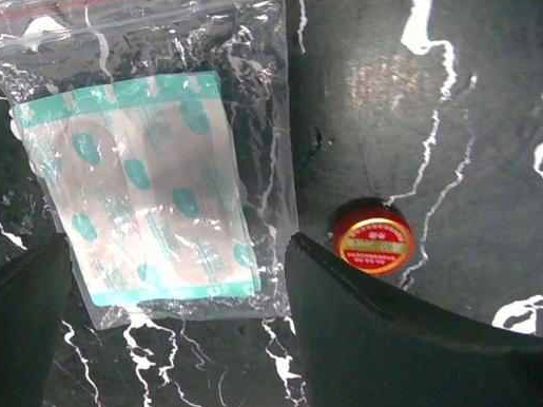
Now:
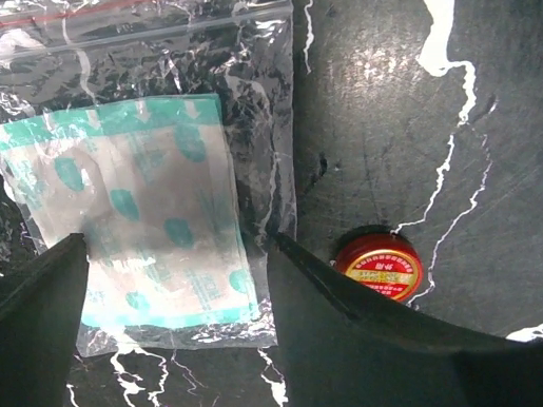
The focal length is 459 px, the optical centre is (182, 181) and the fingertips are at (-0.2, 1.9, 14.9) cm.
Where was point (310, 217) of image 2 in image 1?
[308, 190]
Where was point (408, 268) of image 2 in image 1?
[400, 237]
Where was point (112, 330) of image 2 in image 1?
[124, 304]
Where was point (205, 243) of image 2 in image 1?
[210, 214]
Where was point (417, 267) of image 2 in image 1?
[408, 237]
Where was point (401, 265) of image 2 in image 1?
[392, 234]
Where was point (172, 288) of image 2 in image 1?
[180, 259]
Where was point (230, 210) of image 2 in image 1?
[232, 182]
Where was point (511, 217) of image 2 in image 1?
[496, 189]
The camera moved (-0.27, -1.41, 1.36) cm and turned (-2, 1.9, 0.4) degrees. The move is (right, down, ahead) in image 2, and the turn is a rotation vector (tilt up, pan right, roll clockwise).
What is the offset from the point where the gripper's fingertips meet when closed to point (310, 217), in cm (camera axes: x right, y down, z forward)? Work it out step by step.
Same point in image 1: (308, 190)
Lens distortion: small
Corrected for the turn = (308, 190) rotated by (2, -1.9, -0.4) degrees = (292, 173)
Disparity in y = 173 - 217 = -44 px
Pixels from centre = 173 - 181 = -8 px
Depth = (focal length * move down - pixels from centre * move ahead) / disparity = (459 * (-1.41) - (-8) * 1.36) / (-44) = (-647.19 - (-10.88)) / (-44) = -636.31 / (-44) = 14.5 cm
Right of the camera = (x - centre x) * depth / focal length = (310 - 182) * 14.5 / 459 = 4.0 cm
Down from the camera = (y - centre y) * depth / focal length = (217 - 181) * 14.5 / 459 = 1.1 cm
From the fingertips = (right, down, depth) - fingertips = (4.0, 1.1, 14.5) - (-0.2, 1.9, 14.9) = (4.2, -0.8, -0.4) cm
Is that point where the fingertips would close? maybe
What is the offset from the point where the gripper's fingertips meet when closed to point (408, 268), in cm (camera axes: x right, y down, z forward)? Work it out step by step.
Same point in image 1: (400, 237)
Lens distortion: small
Corrected for the turn = (400, 237) rotated by (2, -1.9, -0.4) degrees = (381, 219)
Disparity in y = 219 - 268 = -49 px
Pixels from centre = 219 - 181 = 38 px
Depth = (focal length * move down - pixels from centre * move ahead) / disparity = (459 * (-1.41) - 38 * 1.36) / (-49) = (-647.19 - 51.68) / (-49) = -698.87 / (-49) = 14.3 cm
Right of the camera = (x - centre x) * depth / focal length = (408 - 182) * 14.3 / 459 = 7.0 cm
Down from the camera = (y - centre y) * depth / focal length = (268 - 181) * 14.3 / 459 = 2.7 cm
From the fingertips = (right, down, depth) - fingertips = (7.0, 2.7, 14.3) - (-0.2, 1.9, 14.9) = (7.2, 0.8, -0.6) cm
Is that point where the fingertips would close? no
